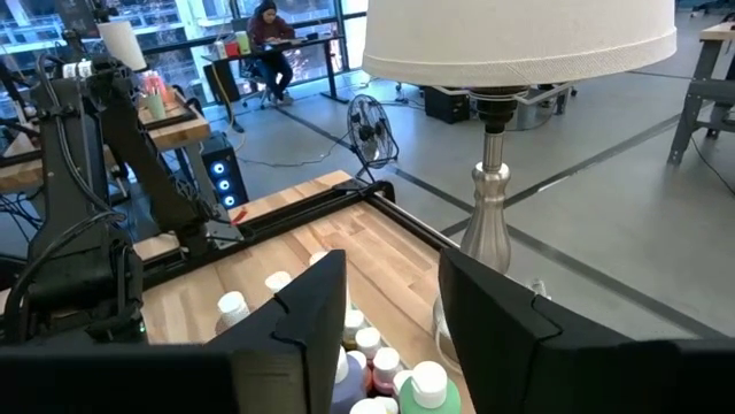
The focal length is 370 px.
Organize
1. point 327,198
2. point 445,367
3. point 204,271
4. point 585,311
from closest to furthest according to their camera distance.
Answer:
point 445,367 → point 204,271 → point 327,198 → point 585,311

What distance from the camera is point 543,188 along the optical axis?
248.2 centimetres

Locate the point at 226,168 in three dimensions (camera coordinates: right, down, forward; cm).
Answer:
(-89.0, -22.4, 237.8)

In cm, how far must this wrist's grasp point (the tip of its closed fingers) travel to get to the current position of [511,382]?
4.7

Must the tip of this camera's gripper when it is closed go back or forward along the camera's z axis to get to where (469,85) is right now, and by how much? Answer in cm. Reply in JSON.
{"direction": "forward", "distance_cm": 13.8}

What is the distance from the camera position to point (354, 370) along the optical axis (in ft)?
1.070

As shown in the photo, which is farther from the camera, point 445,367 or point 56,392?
point 445,367

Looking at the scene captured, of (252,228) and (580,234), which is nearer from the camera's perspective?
(252,228)

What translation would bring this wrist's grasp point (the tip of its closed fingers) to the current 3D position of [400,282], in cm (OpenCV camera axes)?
(4.6, 11.2, 51.2)

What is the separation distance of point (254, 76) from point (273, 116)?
575 mm

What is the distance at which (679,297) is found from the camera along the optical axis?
62.81 inches

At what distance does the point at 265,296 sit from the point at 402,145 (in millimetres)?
2855

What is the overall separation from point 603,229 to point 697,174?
39.02 inches

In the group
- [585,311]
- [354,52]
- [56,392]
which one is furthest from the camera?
[354,52]

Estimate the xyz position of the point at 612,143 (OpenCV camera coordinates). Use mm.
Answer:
(1954, -479, 2930)

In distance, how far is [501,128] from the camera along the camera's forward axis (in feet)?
1.208

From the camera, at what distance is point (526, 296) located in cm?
7.4

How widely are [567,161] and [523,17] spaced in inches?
114.46

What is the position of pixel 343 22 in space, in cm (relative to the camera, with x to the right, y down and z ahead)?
(-29.5, -240.3, 493.5)

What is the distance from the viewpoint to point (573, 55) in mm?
225

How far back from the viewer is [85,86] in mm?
399

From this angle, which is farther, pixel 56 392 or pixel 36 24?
pixel 36 24

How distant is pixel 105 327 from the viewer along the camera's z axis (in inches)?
11.98

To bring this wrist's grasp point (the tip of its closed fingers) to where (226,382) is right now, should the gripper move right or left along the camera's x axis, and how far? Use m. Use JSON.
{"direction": "left", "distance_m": 0.023}

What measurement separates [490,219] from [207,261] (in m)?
0.547

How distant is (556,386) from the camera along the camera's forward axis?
54 mm

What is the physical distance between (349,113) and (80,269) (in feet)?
8.587
